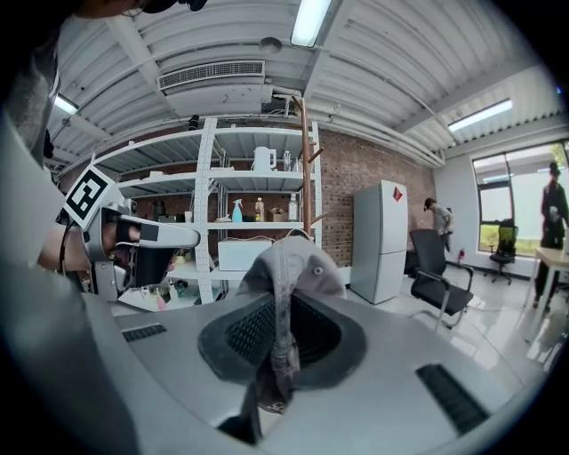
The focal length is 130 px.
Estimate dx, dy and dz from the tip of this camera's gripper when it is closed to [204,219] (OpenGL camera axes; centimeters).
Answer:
(-65.0, 8.9, -87.6)

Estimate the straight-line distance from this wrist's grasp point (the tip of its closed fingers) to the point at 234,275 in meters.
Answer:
1.076

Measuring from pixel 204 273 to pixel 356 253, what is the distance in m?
1.811

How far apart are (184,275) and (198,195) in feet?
2.289

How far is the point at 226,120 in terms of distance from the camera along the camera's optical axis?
5.018 ft

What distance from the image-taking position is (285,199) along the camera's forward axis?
5.647 ft

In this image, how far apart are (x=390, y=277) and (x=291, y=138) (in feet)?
6.385

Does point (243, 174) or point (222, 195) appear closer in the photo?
point (243, 174)

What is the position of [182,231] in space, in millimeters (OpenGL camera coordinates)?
(-133, -9, -148)

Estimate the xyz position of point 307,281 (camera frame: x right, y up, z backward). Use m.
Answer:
(0.018, -0.049, -0.109)

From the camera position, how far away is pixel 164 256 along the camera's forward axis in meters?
0.150

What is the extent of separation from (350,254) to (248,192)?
1.692 m

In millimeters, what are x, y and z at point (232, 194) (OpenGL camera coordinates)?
(-678, 386, -1619)

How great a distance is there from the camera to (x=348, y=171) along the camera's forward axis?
1868mm

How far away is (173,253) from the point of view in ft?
0.526

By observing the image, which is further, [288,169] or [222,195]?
[222,195]

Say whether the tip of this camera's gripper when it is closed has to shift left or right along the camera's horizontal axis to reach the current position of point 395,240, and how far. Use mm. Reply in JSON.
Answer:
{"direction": "right", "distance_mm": 1299}

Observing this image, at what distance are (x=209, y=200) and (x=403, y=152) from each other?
3.591m

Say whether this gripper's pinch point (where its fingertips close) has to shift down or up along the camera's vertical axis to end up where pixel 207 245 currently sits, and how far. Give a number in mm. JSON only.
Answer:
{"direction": "down", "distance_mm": 121}

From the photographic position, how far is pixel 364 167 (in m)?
1.915

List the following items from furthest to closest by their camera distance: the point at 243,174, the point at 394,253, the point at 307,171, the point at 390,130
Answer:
the point at 390,130
the point at 394,253
the point at 243,174
the point at 307,171

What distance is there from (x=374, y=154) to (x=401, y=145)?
2.044 feet

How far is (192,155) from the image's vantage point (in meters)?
1.342

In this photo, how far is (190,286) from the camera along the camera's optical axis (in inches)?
55.93

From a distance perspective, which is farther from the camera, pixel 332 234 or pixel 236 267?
pixel 332 234

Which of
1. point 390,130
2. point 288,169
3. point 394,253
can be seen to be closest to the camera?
point 288,169

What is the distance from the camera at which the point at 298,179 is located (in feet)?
3.608
